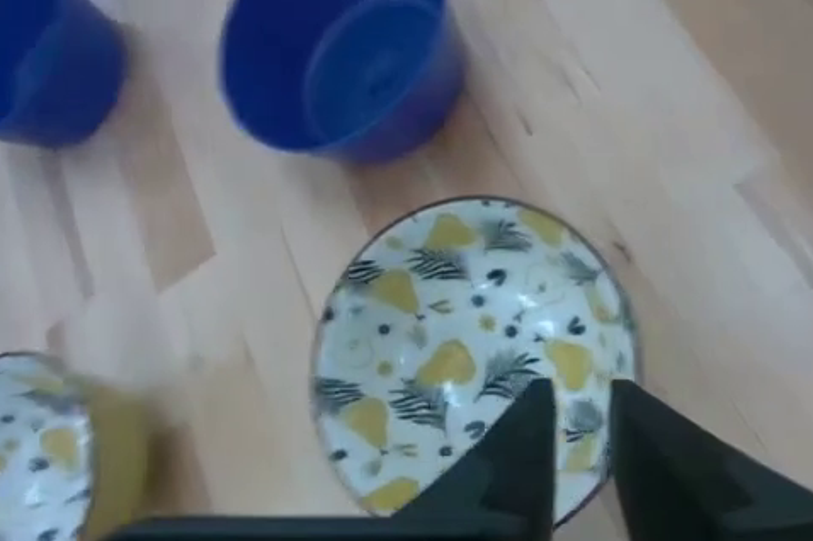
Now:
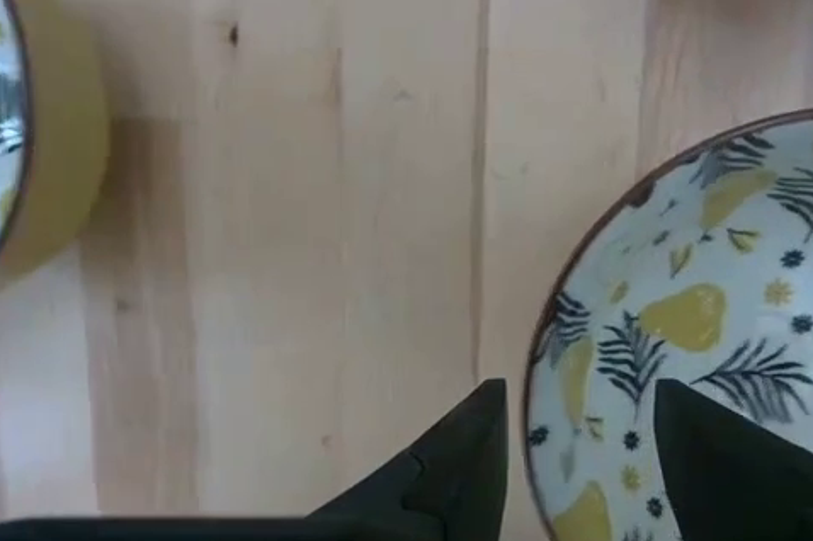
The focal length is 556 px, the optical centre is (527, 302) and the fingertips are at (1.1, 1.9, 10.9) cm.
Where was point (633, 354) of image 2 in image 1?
[426, 401]
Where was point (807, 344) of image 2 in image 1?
[521, 340]
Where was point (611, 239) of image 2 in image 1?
[331, 344]
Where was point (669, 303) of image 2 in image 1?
[431, 362]
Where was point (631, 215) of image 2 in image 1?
[333, 327]
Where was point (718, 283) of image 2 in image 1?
[452, 337]
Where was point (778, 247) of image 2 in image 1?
[464, 299]
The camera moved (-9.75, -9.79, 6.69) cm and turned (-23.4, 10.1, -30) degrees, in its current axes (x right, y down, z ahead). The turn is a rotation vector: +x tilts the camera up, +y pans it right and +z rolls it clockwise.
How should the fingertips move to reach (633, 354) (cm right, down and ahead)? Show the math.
Match in image 1: (426, 401)
Lens distortion: small
Without the rotation = (426, 401) rotated by (23.4, -10.1, 30) degrees = (341, 82)
Shift in x = 341 - 633 = -292 px
Pixels from centre = 341 - 527 = -186 px
Depth = (focal length × move right - pixels from centre × move ahead) / shift = (556 × (-9.75) - (-186) × 6.69) / (-292) = (-5421 - (-1244.34)) / (-292) = -4176.66 / (-292) = 14.3 cm
Right of the camera = (x - centre x) × depth / focal length = (633 - 527) × 14.3 / 556 = 2.7 cm
Down from the camera = (y - centre y) × depth / focal length = (354 - 302) × 14.3 / 556 = 1.3 cm
Offset = (right, down, depth) - fingertips = (2.7, 1.3, 14.3) - (1.1, 1.9, 10.9) = (1.6, -0.6, 3.4) cm
Would the fingertips close on that exact spot? no
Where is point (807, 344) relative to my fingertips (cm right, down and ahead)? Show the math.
Match in image 1: (521, 340)
Lens distortion: small
Without the rotation = (521, 340) rotated by (23.4, -10.1, 30) degrees = (464, 78)
Shift in x = 464 - 807 = -343 px
Pixels from centre = 464 - 527 = -63 px
Depth = (focal length × move right - pixels from centre × move ahead) / shift = (556 × (-9.75) - (-63) × 6.69) / (-343) = (-5421 - (-421.47)) / (-343) = -4999.53 / (-343) = 14.6 cm
Right of the camera = (x - centre x) × depth / focal length = (807 - 527) × 14.6 / 556 = 7.4 cm
Down from the camera = (y - centre y) × depth / focal length = (344 - 302) × 14.6 / 556 = 1.1 cm
Offset = (right, down, depth) - fingertips = (7.4, 1.1, 14.6) - (1.1, 1.9, 10.9) = (6.3, -0.8, 3.7) cm
Would the fingertips close on that exact spot? no
